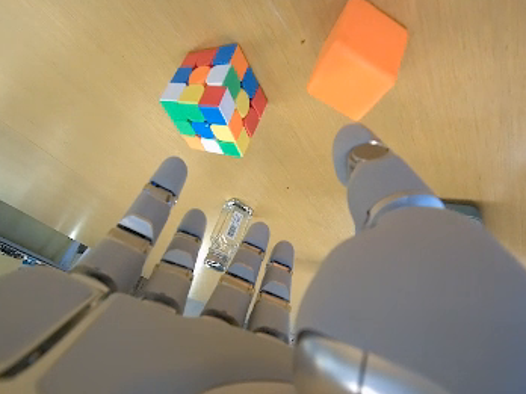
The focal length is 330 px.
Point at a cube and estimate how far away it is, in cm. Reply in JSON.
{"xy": [213, 98], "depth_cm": 25.1}
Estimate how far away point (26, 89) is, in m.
0.443
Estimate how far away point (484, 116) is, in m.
0.248
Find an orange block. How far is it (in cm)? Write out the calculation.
Position in the image: (355, 56)
Opposite edges: (326, 40), (395, 80)
Size in pixels = sqrt((395 - 326)**2 + (80 - 40)**2) = 80 px
True size ~ 4.6 cm
Depth = focal length * true size / size in pixels = 330 * 4.6 / 80 = 19.0 cm
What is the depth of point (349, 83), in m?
0.207
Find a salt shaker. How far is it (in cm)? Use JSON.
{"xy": [233, 228], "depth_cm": 49.9}
